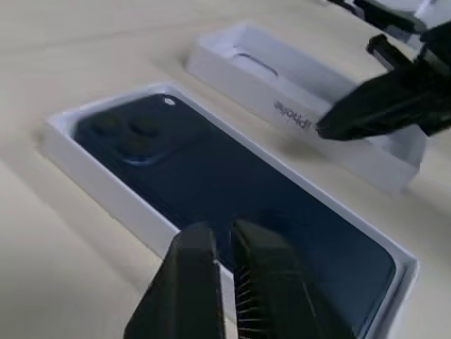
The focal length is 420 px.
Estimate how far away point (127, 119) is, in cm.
21.8
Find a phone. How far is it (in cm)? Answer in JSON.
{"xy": [166, 157], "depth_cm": 20.7}
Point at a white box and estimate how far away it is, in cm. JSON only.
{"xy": [237, 68], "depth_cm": 29.5}
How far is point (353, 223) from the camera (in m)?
0.217
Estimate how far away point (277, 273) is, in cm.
7.1
